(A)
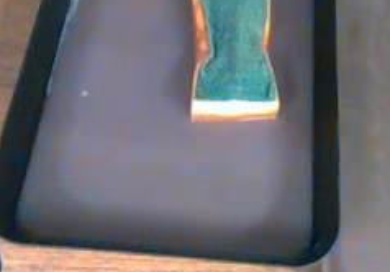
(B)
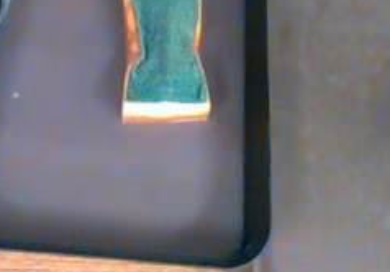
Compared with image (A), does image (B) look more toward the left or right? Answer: Right.
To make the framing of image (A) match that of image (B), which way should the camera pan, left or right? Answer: Right.
